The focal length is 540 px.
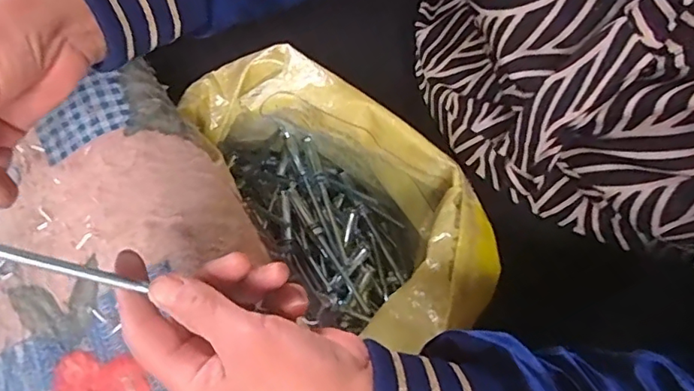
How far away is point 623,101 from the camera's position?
0.810 feet

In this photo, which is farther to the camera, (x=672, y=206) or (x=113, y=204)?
(x=113, y=204)

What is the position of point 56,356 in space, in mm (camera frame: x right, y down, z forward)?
(-174, 96, 324)

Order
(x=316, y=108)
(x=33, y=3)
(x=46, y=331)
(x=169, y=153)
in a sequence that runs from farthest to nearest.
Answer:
(x=316, y=108) > (x=169, y=153) > (x=46, y=331) > (x=33, y=3)

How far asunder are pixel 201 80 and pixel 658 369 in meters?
0.40

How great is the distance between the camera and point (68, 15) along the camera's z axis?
0.27 metres

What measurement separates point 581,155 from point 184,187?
0.814ft

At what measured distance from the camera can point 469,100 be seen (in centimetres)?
37.8

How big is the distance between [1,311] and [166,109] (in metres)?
0.17

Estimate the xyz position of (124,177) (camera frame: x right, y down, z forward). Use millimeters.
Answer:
(-145, -12, 352)

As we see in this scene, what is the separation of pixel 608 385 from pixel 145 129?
32.1 centimetres

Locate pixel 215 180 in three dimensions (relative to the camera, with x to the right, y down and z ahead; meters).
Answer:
(-0.097, -0.011, 0.396)

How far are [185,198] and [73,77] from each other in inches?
4.14

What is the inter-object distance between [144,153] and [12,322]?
0.432 ft

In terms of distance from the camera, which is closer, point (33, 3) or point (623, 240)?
point (33, 3)

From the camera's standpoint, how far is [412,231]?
19.92 inches

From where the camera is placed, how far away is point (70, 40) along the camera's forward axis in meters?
0.27

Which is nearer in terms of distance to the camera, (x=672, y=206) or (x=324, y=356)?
(x=324, y=356)

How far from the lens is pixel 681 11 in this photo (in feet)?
0.70

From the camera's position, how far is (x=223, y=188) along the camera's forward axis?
1.328ft

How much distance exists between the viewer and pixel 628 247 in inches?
14.10

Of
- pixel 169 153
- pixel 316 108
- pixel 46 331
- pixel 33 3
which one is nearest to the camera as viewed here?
pixel 33 3

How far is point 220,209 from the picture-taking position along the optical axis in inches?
14.92
